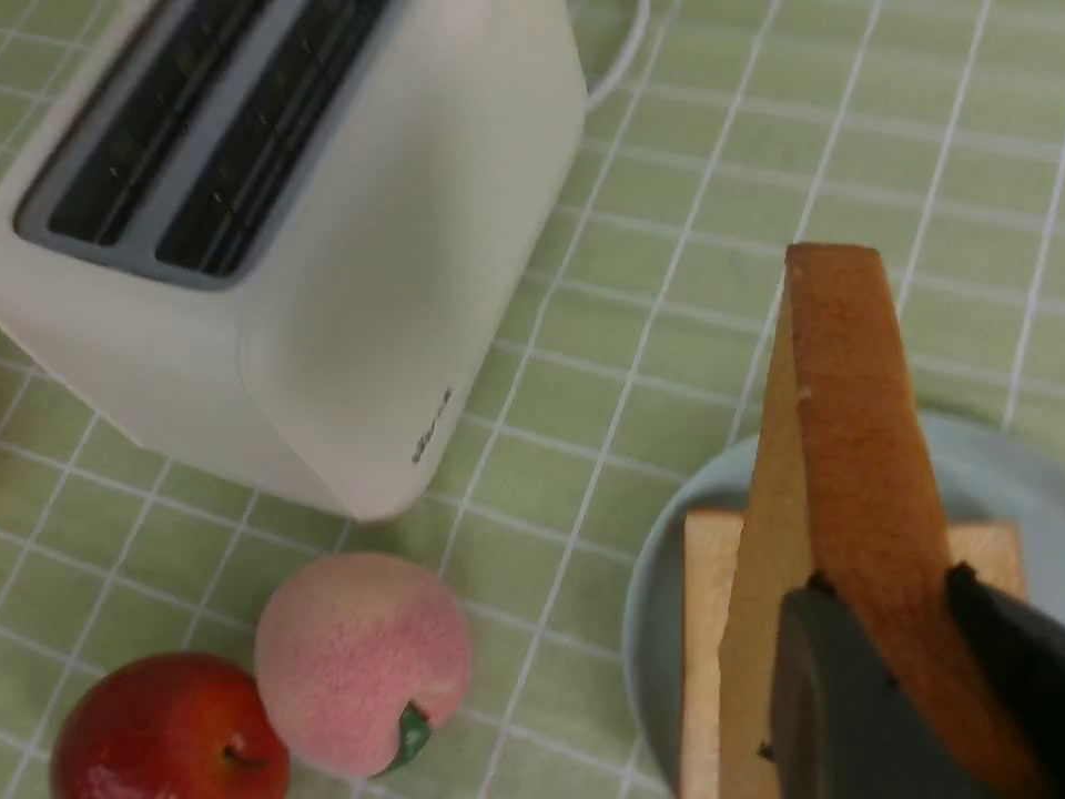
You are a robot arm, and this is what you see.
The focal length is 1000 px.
To separate the red apple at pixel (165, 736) from the pink peach by inserting the gripper between them, on which side of the pink peach does it enter in the image, left or right?
A: left
B: right
Answer:
A
Moving a pointer rightward across the image, is the red apple reached after the pink peach?
A: yes
B: no
Answer:
B
